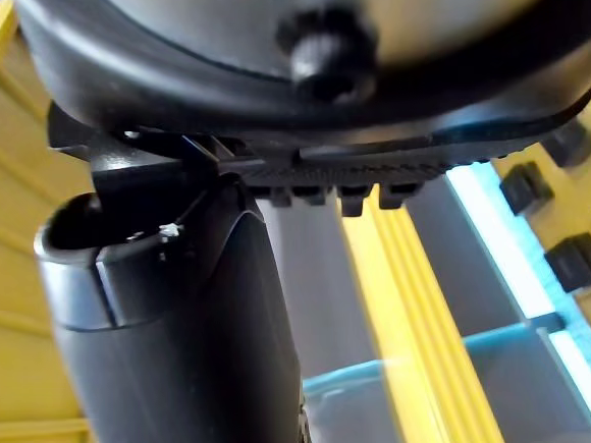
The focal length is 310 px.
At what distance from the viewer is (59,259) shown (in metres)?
0.05

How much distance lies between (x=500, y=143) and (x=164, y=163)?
73 mm

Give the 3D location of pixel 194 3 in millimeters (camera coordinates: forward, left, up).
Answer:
(48, 15, 33)

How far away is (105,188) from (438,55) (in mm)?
68

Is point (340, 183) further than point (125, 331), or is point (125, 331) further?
point (340, 183)

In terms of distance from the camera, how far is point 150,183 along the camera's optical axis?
2.57 inches

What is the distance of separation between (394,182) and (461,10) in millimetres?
45

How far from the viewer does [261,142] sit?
0.06 metres

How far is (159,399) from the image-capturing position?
0.05m

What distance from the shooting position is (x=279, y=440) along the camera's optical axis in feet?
0.23

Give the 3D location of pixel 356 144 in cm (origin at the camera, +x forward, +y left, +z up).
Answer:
(6.4, -1.3, 1.6)

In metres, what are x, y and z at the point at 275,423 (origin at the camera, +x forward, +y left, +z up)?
(0.070, 0.005, -0.047)

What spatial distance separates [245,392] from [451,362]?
0.907 ft

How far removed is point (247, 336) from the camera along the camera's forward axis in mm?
62

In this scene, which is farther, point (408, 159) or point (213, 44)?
point (408, 159)

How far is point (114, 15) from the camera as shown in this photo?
0.05 metres

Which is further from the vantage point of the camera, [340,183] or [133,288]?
[340,183]

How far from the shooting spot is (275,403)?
0.231 feet

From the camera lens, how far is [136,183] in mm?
65

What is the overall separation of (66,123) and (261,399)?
0.243 ft

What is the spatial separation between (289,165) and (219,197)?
0.02 meters
